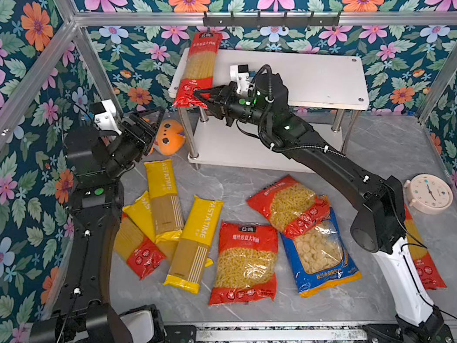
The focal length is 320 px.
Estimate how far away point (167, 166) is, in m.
1.062
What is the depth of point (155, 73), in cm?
112.1
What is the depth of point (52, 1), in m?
0.890
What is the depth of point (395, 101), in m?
1.223
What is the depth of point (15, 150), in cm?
76.6
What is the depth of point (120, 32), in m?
1.001
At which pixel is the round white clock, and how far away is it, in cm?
(428, 193), 98.3 cm
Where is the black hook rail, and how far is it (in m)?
(231, 21), 0.942 m
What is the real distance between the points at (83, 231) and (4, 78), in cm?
47.6
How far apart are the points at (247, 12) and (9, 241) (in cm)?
85.8
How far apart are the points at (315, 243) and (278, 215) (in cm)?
12.4
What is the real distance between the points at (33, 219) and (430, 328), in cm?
96.7
